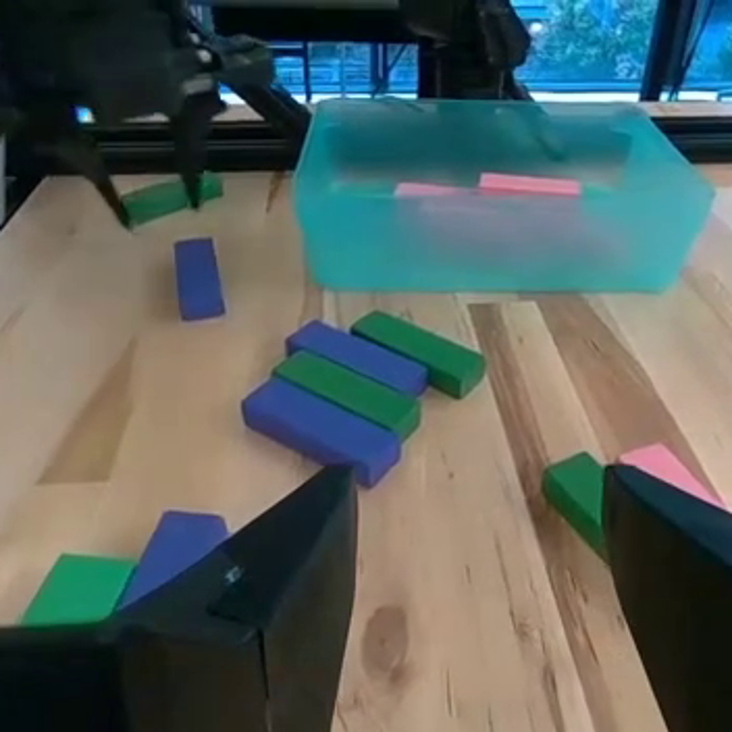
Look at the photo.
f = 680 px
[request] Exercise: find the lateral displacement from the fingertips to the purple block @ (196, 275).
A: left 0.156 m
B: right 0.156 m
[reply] A: left 0.156 m
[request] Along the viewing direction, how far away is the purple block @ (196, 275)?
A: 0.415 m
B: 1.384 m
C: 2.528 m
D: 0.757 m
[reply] A: 0.415 m
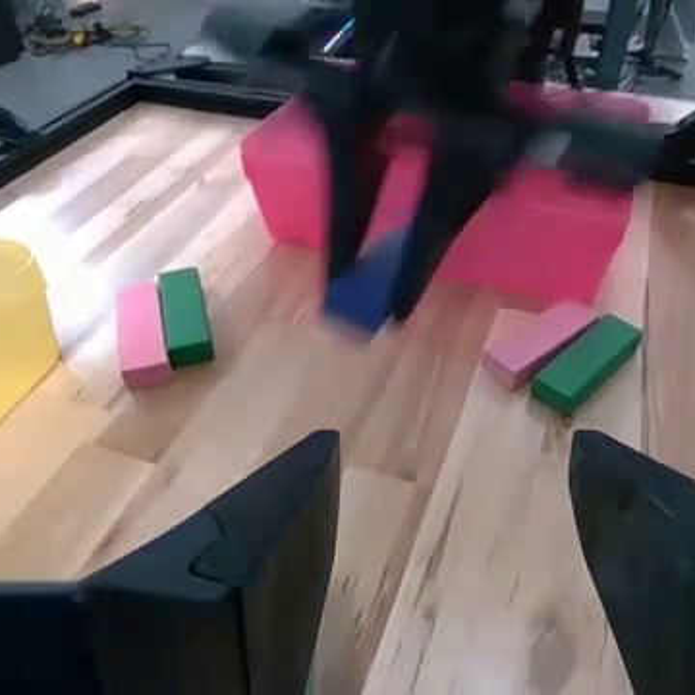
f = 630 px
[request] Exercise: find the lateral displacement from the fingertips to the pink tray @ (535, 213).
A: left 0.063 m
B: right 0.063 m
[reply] B: right 0.063 m
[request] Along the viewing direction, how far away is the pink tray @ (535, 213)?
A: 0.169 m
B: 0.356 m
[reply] B: 0.356 m
